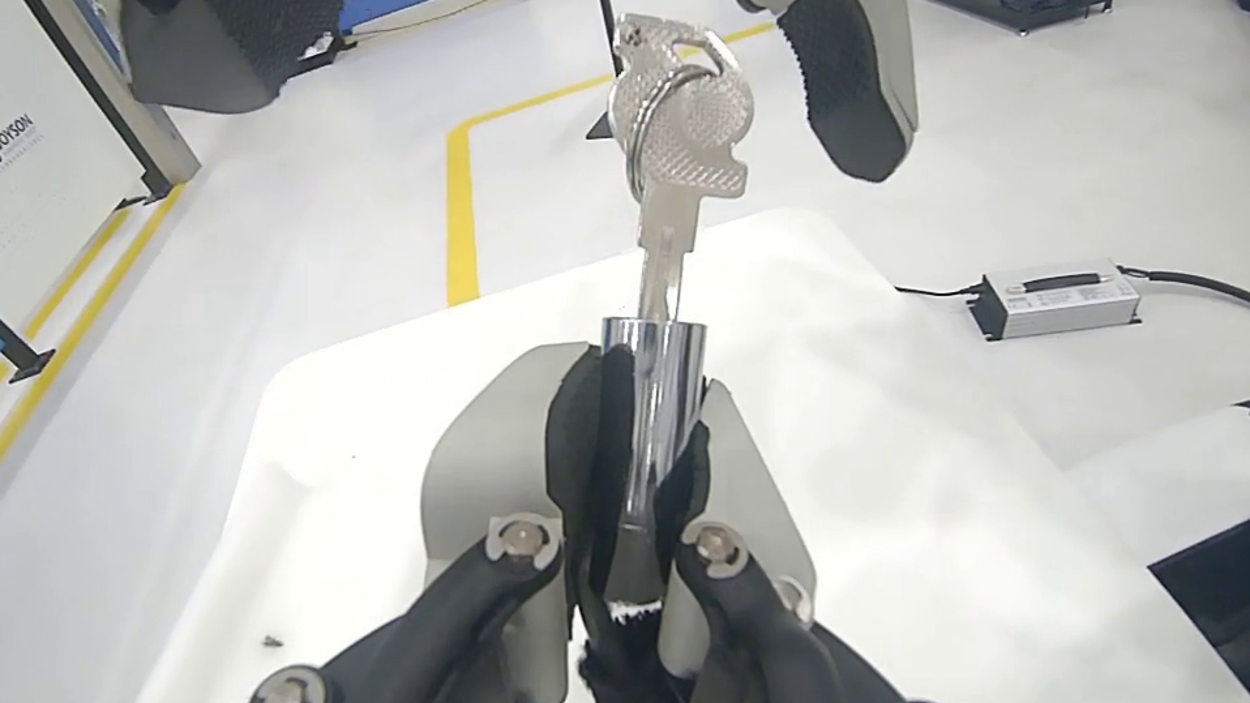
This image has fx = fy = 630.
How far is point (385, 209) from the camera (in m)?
2.444
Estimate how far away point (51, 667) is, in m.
1.252
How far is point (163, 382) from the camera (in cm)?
194.5
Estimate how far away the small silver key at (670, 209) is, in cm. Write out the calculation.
Actual size: about 4.9 cm
Edge pixels: (660, 320), (689, 25)
Size in pixels = sqrt((689 - 660)^2 + (320 - 25)^2) = 296 px
Distance = focal length * actual size / size in pixels = 630 * 4.9 / 296 = 10.4 cm
